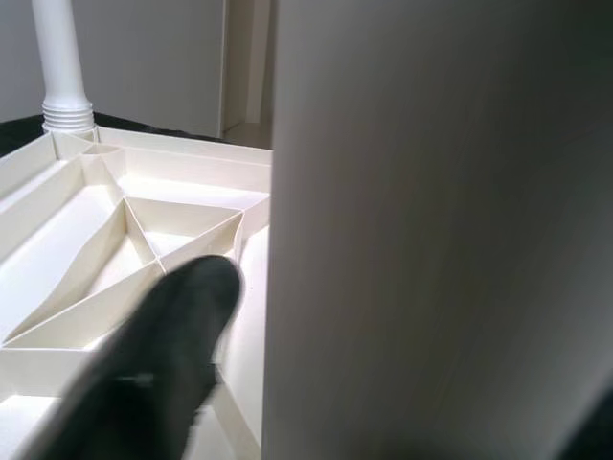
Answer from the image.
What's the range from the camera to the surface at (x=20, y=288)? 20.9 cm
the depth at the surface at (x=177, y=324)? 6.9 cm
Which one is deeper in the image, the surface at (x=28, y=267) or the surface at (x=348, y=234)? the surface at (x=28, y=267)
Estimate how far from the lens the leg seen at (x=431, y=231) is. 5.3 cm
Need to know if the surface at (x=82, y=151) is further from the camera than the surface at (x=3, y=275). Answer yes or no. yes
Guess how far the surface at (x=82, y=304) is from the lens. 19.0 cm
